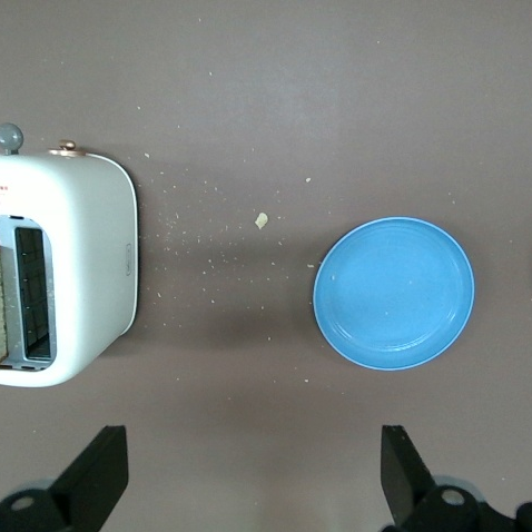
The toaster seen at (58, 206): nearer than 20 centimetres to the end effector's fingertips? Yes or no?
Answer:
no
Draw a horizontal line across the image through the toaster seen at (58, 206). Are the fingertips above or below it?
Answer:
below
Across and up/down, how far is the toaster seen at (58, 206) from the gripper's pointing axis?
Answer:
18.8 centimetres to the left; 10.1 centimetres up
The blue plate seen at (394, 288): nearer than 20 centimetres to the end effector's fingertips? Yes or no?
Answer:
no
